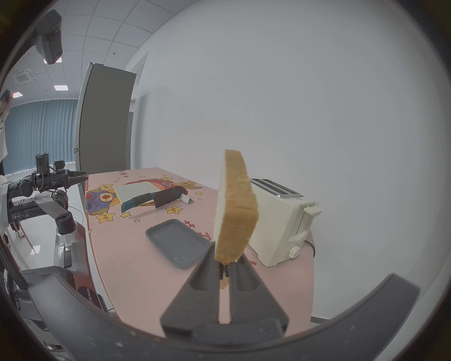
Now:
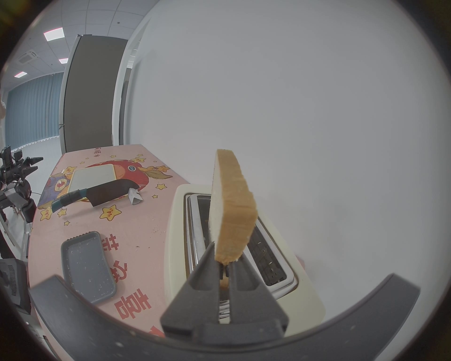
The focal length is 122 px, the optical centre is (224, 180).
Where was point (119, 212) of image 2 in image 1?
[180, 208]
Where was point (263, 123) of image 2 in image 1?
[266, 145]
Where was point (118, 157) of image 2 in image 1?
[147, 176]
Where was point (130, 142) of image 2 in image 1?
[142, 166]
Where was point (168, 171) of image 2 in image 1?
[197, 184]
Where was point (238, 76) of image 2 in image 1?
[248, 117]
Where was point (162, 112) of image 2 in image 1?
[184, 140]
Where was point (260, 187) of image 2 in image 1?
hidden
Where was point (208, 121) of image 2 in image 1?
[230, 146]
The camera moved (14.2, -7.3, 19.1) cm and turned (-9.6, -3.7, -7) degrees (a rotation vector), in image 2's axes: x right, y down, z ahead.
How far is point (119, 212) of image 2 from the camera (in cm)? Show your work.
In image 1: (180, 208)
Lens distortion: too large to triangulate
Depth ≈ 25.8 cm
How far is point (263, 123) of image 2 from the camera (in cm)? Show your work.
In image 1: (266, 145)
Lens distortion: too large to triangulate
Depth ≈ 26.3 cm
